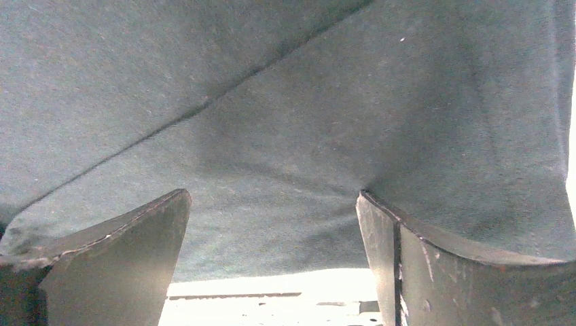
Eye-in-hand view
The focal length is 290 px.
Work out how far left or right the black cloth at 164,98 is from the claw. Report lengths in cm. Left: 4.8cm.
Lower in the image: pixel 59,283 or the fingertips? Pixel 59,283.
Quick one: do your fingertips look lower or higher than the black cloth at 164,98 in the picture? Lower.
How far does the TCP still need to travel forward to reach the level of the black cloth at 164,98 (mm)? 24mm.
